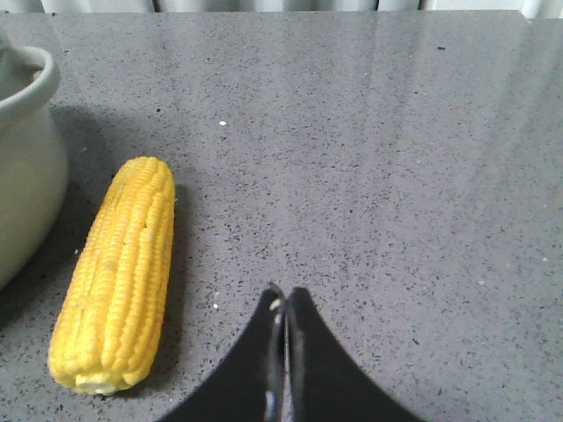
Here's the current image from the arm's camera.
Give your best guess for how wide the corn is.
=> approx. 0.050 meters
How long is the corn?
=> approx. 0.152 meters
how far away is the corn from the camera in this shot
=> approx. 0.226 meters
